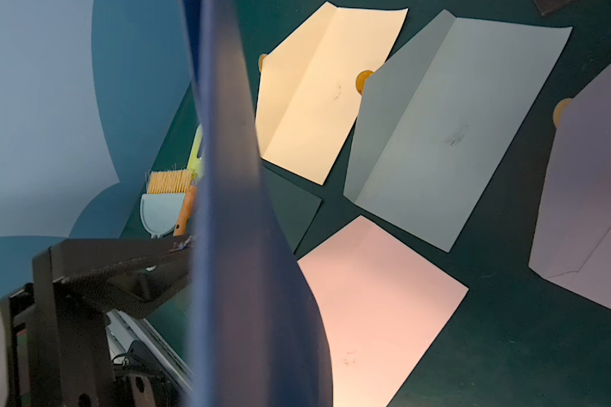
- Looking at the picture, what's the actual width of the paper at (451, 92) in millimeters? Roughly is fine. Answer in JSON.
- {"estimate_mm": 142}
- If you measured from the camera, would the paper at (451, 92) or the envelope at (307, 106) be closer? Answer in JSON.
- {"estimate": "paper"}
